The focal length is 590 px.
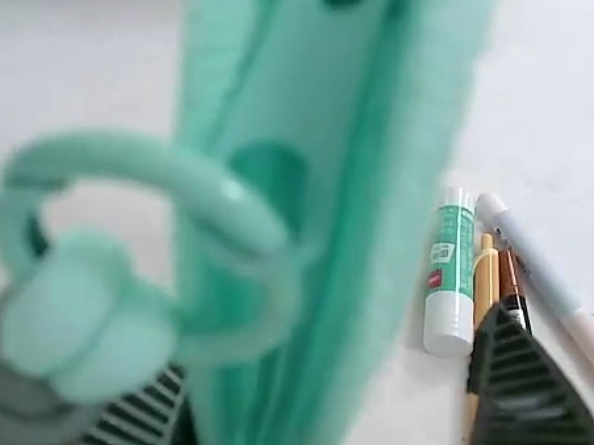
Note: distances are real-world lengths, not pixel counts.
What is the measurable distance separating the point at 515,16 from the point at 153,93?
232 mm

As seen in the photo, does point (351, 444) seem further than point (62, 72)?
No

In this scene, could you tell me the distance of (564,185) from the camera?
0.990 feet

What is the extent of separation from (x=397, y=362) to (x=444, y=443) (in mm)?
33

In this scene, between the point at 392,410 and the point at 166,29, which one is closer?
the point at 392,410

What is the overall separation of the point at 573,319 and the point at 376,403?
3.63 inches

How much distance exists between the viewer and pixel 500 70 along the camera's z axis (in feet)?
1.130

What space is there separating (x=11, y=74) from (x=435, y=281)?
0.235 meters

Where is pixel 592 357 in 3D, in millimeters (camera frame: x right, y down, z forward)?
(118, 54, 247)

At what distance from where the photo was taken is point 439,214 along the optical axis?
269 mm

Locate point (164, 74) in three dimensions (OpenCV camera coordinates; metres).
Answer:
(-0.071, -0.080, 0.313)

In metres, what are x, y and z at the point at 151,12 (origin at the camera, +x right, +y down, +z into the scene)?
(-0.085, -0.122, 0.339)

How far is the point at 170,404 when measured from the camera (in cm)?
9.0

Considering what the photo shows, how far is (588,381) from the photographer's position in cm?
24.2

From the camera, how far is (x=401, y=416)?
229mm

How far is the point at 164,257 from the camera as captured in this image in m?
0.252

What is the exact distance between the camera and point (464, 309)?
0.239 m

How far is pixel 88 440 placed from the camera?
8.1 centimetres

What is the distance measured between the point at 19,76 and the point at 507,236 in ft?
0.836

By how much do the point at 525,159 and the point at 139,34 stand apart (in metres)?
0.218
